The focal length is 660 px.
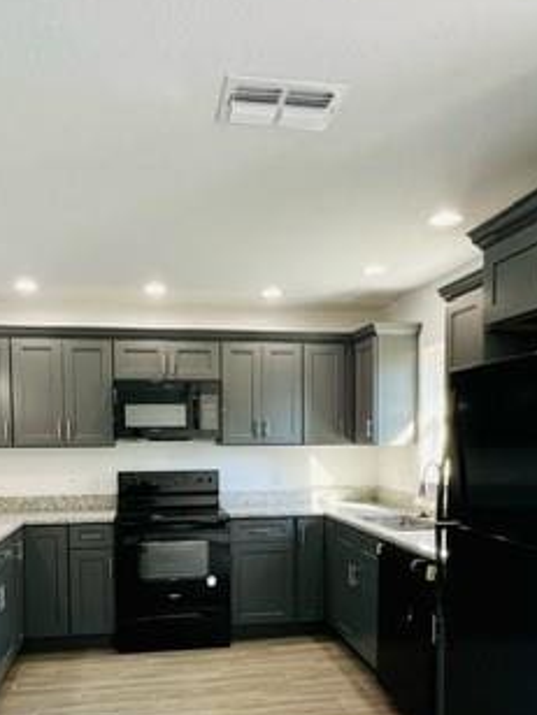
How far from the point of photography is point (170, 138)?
7.80 ft

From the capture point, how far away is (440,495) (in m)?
2.62

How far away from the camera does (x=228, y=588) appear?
4325 millimetres

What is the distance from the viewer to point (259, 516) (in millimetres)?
4544

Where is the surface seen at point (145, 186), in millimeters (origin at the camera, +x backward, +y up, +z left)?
(-2798, 646, 495)

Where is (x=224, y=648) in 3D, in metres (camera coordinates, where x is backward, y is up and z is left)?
(-4.22, -2.00, 0.30)

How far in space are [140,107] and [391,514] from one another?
123 inches

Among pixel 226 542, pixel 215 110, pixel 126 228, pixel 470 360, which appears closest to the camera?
pixel 215 110

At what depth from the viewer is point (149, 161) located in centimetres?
257

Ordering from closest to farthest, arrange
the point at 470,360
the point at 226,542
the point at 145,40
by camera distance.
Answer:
the point at 145,40 < the point at 470,360 < the point at 226,542

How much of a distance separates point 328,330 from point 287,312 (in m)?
0.40

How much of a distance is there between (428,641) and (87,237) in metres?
2.54

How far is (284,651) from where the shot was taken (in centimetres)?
418

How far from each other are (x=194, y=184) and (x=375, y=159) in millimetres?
706

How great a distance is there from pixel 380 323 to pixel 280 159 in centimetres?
244

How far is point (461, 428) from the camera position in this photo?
7.88 ft

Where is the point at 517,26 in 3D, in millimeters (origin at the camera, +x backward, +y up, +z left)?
(-1820, 777, -601)

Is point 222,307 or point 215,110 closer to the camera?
point 215,110

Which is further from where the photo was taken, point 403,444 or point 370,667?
point 403,444

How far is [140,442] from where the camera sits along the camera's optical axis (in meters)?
4.90

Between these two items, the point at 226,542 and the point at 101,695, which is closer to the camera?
the point at 101,695

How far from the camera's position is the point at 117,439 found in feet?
15.4

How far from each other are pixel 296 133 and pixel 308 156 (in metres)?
0.19
